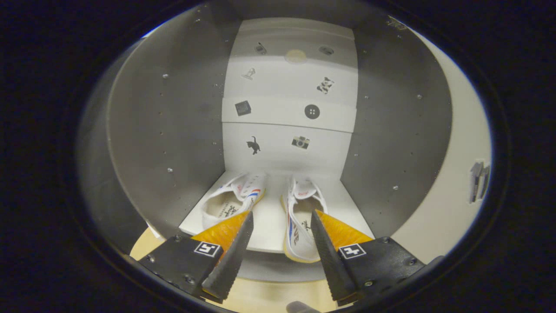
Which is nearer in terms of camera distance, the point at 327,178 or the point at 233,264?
the point at 233,264

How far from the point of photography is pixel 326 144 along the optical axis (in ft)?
1.162

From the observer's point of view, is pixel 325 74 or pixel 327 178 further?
pixel 327 178

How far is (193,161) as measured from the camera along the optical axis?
235 mm

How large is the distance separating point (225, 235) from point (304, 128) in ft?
1.027

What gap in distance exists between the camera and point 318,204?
205 millimetres

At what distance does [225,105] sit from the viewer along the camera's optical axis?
32.3 cm

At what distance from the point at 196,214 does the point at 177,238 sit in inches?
6.99

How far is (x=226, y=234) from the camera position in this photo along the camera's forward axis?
0.313 feet

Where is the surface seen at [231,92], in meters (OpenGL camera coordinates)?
(-0.130, 0.205, -0.311)

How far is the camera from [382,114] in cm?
20.6

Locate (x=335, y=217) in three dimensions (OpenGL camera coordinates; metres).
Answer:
(0.106, -0.124, -0.247)

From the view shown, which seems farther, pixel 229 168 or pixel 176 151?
pixel 229 168

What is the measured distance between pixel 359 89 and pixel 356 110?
0.068 meters

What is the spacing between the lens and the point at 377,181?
0.218m

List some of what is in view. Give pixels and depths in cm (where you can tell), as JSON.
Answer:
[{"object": "handle", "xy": [478, 181]}, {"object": "bottom shelf", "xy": [269, 217], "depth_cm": 24.9}]

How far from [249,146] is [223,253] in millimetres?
322

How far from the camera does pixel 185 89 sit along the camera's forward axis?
16.4cm
